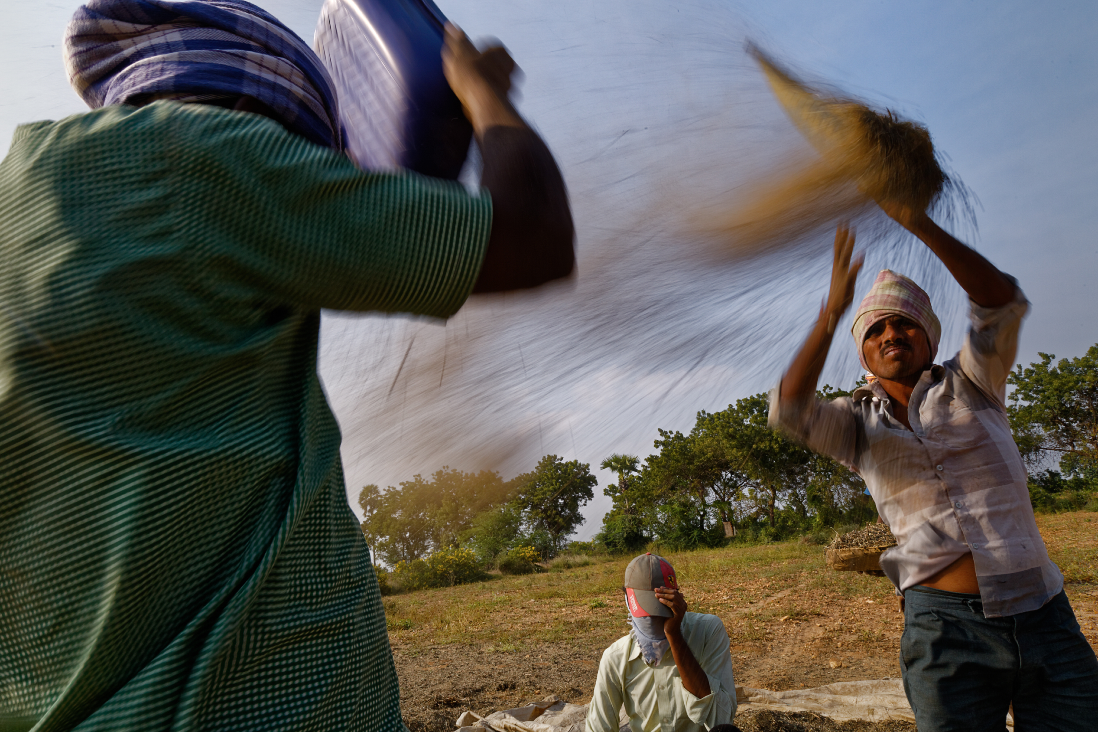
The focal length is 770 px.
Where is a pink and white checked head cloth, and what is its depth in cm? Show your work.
Position in the image: (895, 305)
Opposite edges: (857, 308), (933, 311)
Span in pixels = sqrt((933 - 857)^2 + (311 - 308)^2) = 76 px
Real span: about 19.3 cm
Depth = focal length * real span / span in pixels = 770 * 19.3 / 76 = 195.5 cm
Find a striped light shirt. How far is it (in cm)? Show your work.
Position in the image: (945, 468)
Opposite edges: (875, 382), (1018, 611)
Span in pixels = sqrt((1018 - 875)^2 + (611 - 382)^2) = 270 px
Real span: about 70.5 cm
Depth = focal length * real span / span in pixels = 770 * 70.5 / 270 = 201.1 cm
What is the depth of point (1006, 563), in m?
1.884
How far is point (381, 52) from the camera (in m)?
1.000
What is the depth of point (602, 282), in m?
1.131
